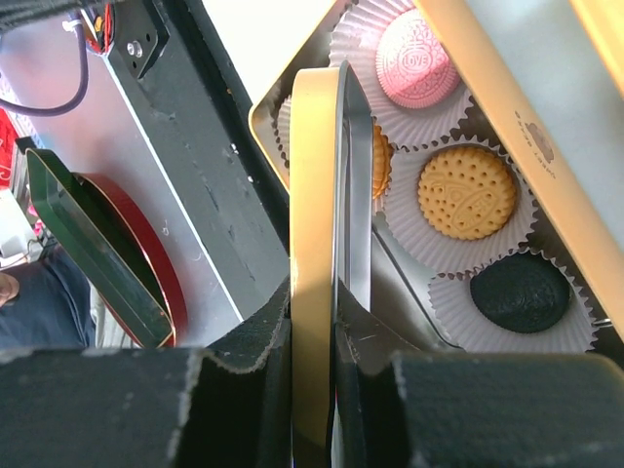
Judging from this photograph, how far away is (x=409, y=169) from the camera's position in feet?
0.65

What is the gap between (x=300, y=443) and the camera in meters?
0.10

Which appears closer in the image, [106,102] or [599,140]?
[599,140]

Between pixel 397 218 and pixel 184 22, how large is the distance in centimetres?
23.9

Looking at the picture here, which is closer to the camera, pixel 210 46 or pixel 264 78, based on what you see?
pixel 264 78

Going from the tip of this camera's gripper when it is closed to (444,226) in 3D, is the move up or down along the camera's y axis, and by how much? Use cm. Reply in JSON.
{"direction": "up", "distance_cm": 2.2}

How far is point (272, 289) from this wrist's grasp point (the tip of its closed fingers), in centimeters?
21.2

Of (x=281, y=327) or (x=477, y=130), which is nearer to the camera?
(x=281, y=327)

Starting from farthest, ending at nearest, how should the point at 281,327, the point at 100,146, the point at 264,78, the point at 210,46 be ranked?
the point at 100,146 > the point at 210,46 > the point at 264,78 > the point at 281,327

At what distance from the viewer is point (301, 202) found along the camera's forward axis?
3.62 inches

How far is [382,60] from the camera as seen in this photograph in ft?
0.61

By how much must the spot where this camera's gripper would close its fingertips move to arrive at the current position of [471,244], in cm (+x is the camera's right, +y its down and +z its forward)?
(8.0, -1.3, 4.2)

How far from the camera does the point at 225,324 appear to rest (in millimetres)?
448

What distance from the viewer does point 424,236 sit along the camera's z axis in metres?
0.21

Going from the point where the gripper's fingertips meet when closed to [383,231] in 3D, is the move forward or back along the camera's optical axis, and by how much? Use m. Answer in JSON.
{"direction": "forward", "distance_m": 0.086}

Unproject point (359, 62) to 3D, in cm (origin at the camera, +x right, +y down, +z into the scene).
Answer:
(2.1, -8.6, 18.9)

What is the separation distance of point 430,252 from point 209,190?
0.23 meters

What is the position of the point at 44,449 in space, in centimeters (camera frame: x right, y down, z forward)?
(-2.1, 1.7, 2.9)

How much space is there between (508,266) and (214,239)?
11.01 inches

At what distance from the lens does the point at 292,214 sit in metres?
0.09

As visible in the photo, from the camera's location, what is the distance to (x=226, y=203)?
1.144 feet

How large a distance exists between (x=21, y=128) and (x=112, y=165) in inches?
13.84

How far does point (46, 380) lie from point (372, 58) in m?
0.19

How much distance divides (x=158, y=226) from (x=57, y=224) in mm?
302

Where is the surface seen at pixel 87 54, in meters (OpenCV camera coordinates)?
(-0.252, -0.201, 0.415)

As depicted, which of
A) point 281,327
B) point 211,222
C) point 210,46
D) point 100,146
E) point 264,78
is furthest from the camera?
point 100,146

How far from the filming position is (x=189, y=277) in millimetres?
461
